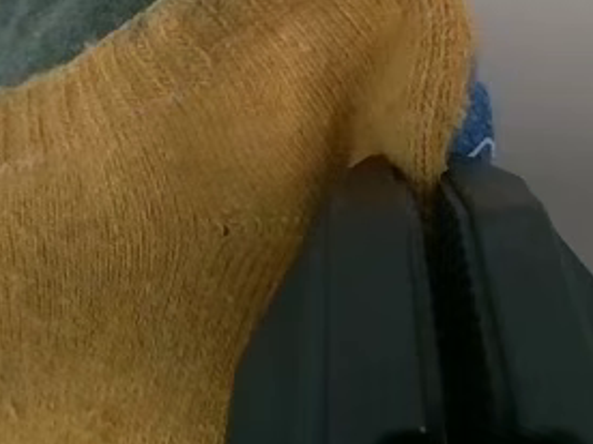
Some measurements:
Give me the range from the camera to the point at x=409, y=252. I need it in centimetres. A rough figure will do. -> 7 centimetres
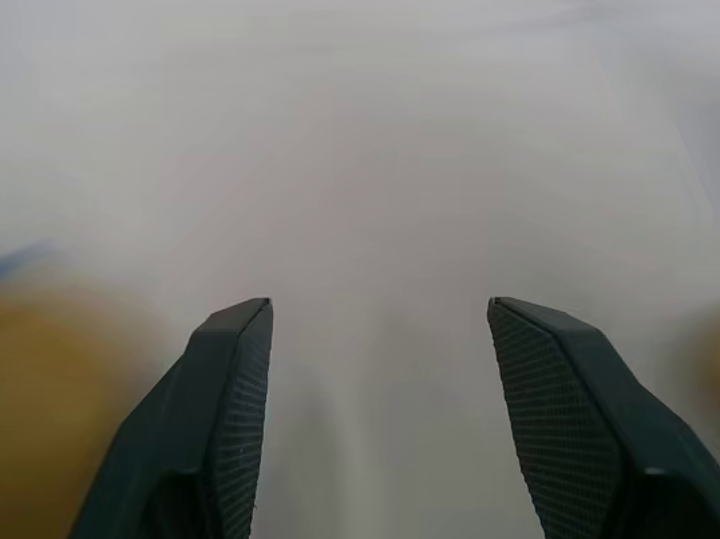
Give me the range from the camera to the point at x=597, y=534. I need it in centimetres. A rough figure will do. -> 6 centimetres
